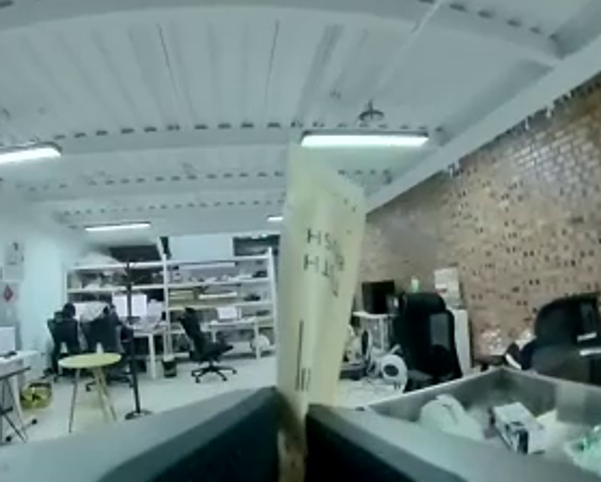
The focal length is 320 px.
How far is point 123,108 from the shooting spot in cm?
243.1

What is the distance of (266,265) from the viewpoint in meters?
4.47

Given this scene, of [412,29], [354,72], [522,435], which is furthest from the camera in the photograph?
[354,72]

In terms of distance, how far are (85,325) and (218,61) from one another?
364.9 cm

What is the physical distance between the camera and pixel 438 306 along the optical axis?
2269 mm

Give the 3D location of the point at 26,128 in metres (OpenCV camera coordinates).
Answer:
(-2.539, -1.044, 2.351)

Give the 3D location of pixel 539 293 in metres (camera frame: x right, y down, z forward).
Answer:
(1.868, 0.419, 2.199)

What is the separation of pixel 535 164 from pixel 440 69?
1048 mm

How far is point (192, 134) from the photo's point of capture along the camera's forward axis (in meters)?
2.92

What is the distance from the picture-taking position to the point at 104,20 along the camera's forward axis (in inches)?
51.24

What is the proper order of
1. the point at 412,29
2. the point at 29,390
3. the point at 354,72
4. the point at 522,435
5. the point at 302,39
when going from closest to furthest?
1. the point at 522,435
2. the point at 412,29
3. the point at 302,39
4. the point at 354,72
5. the point at 29,390

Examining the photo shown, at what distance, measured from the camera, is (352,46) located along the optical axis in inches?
79.01

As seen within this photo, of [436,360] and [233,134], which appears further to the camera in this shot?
[233,134]

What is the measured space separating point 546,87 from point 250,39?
7.024ft

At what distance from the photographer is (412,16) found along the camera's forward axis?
1.57 meters

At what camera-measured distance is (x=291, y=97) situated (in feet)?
8.53

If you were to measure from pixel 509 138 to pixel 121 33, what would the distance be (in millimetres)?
2982

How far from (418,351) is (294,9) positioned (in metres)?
2.28

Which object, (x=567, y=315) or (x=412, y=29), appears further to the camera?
(x=412, y=29)

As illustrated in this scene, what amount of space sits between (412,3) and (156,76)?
1812mm

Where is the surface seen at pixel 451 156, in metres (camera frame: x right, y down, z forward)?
(1.552, -0.868, 3.099)

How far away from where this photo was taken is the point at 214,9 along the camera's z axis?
139.2 cm

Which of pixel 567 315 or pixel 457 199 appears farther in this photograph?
pixel 457 199
